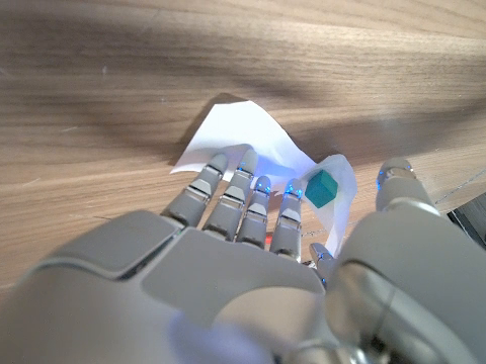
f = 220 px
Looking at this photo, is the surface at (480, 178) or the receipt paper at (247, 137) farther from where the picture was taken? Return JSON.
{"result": "surface at (480, 178)"}

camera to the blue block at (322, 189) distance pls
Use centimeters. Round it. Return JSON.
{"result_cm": 17}

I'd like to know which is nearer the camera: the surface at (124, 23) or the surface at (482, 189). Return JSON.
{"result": "surface at (124, 23)"}

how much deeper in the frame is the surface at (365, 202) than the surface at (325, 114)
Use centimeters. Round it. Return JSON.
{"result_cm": 18}

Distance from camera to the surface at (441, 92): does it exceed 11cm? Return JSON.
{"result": true}

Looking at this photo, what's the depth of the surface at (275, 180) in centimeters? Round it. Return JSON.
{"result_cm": 18}

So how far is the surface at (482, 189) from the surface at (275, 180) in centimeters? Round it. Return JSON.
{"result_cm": 67}

